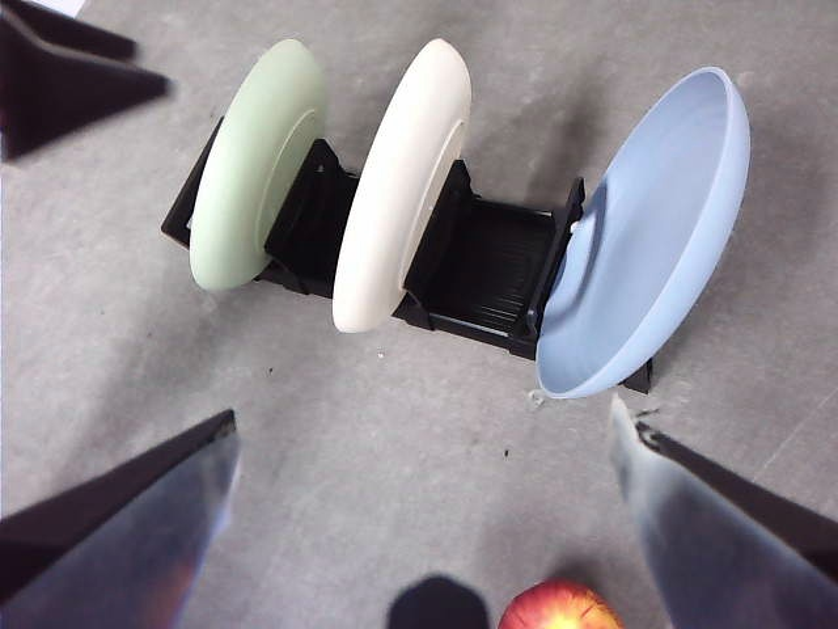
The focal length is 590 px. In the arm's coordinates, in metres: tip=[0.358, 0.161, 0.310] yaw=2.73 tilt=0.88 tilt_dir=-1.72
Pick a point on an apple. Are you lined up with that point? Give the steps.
Apple: at (559, 603)
Going straight down, the gripper lands at: (560, 548)
Gap right in the picture ≈ 0.002 m
Gap up in the picture ≈ -0.032 m
Picture right, in the arm's axes = (cos(yaw), sin(yaw)) = (cos(2.73), sin(2.73)) = (-0.916, 0.400)
Picture up, in the arm's axes = (-sin(yaw), cos(yaw)) = (-0.400, -0.916)
Move = gap right × picture right + gap up × picture up = 0.002 × (-0.916, 0.400) + (-0.032) × (-0.400, -0.916) = (0.011, 0.030) m
Goal = tip + move = (0.358, 0.161) + (0.011, 0.030) = (0.369, 0.191) m
Length of the move = √(0.011² + 0.030²) = 0.032 m
Lined up (within 0.02 m)? 0.032 ≥ 0.02, so no
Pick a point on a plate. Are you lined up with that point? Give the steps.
Plate: at (652, 229)
Going straight down, the gripper lands at: (560, 548)
Gap right in the picture ≈ 0.081 m
Gap up in the picture ≈ 0.173 m
Picture right, in the arm's axes = (cos(yaw), sin(yaw)) = (cos(2.73), sin(2.73)) = (-0.916, 0.400)
Picture up, in the arm's axes = (-sin(yaw), cos(yaw)) = (-0.400, -0.916)
Move = gap right × picture right + gap up × picture up = 0.081 × (-0.916, 0.400) + 0.173 × (-0.400, -0.916) = (-0.143, -0.126) m
Goal = tip + move = (0.358, 0.161) + (-0.143, -0.126) = (0.215, 0.035) m
Length of the move = √((-0.143)² + (-0.126)²) = 0.191 m
Lined up (within 0.02 m)? 0.191 ≥ 0.02, so no
